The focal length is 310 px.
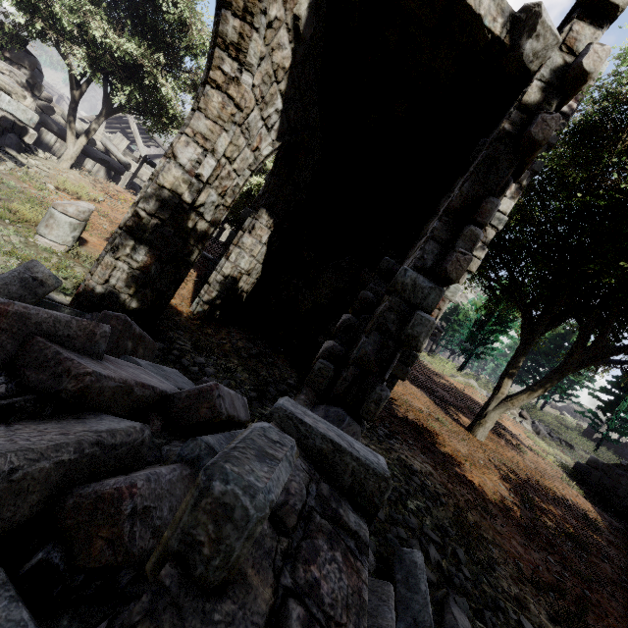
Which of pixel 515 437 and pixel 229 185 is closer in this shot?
pixel 229 185

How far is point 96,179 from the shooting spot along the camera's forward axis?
10.9m

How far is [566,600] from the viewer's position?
4.01 m

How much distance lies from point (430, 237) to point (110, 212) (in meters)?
9.40

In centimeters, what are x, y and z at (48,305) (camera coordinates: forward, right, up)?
(306, -259, 8)

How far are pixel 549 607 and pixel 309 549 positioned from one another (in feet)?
15.9

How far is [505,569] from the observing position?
4.19 metres

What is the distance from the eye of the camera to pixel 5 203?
569 cm

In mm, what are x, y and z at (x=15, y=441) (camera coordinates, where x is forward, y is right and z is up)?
(1092, -1039, -442)

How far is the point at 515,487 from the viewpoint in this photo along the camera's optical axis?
23.9ft

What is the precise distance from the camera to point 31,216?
5664 millimetres

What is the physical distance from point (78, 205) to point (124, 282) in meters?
2.86

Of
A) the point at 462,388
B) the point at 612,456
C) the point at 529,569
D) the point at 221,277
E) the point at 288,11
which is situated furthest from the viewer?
the point at 612,456

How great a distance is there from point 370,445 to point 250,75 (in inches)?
219

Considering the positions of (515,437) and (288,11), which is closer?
(288,11)

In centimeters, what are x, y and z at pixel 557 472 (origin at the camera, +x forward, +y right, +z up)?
(1116, 866, -563)

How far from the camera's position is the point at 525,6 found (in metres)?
3.42

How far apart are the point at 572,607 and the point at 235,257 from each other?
760cm

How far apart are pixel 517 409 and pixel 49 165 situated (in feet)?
78.6

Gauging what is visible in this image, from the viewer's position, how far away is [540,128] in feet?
10.7

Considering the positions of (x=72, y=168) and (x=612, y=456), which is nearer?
(x=72, y=168)

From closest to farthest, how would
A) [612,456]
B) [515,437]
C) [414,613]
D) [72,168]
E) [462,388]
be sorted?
[414,613] < [72,168] < [515,437] < [462,388] < [612,456]

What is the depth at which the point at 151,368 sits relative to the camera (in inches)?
113
